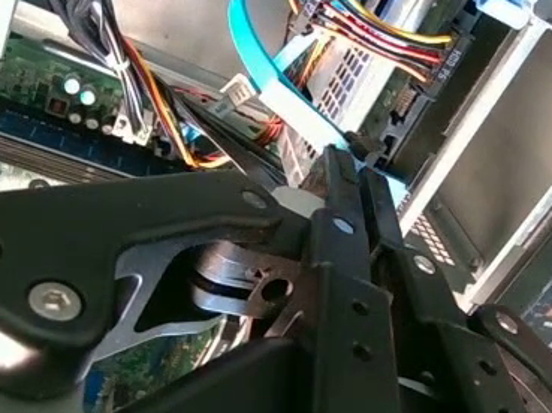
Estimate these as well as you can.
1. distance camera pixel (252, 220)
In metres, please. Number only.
0.112
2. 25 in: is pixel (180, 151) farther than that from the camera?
No.
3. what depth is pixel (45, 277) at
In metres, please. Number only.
0.076
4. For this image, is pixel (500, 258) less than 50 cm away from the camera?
Yes.
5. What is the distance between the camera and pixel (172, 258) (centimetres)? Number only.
10.0
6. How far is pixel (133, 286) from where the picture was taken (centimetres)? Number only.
9.6
